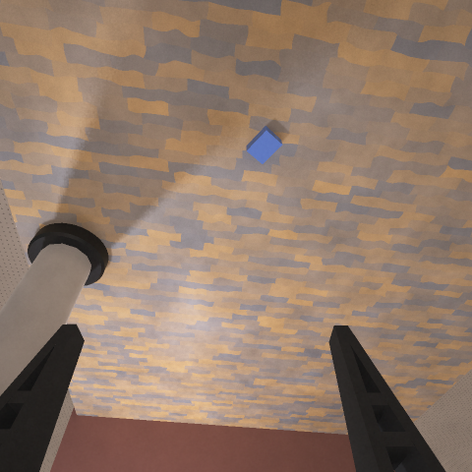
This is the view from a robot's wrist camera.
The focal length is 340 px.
Along the direction of approach, how far does the block at (264, 145) lie ahead of the tips?
Answer: 23.6cm
Along the direction of approach, how far does point (313, 92) lie ahead of the tips?
Answer: 24.8cm
Along the direction of approach, how far does point (243, 140) lie ahead of the tips?
Answer: 24.8cm
Along the direction of approach, how far does point (131, 92) lie ahead of the tips?
Answer: 24.9cm
left/right distance from the fingertips to point (131, 92)
Answer: 8.4cm left
